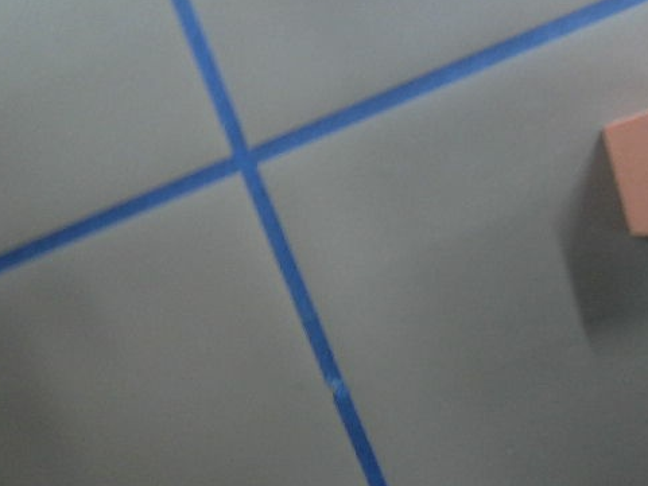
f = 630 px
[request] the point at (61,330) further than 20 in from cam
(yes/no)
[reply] no
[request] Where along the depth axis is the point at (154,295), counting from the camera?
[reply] 13.9 in
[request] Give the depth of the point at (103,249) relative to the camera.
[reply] 13.9 in
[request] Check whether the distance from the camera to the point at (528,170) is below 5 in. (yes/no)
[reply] no
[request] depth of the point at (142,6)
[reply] 13.5 in
